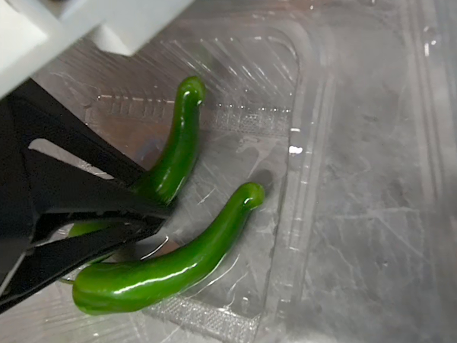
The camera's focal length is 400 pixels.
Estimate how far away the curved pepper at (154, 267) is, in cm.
18.6
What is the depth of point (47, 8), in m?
0.092
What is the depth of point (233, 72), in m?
0.194
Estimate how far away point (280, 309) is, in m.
0.167
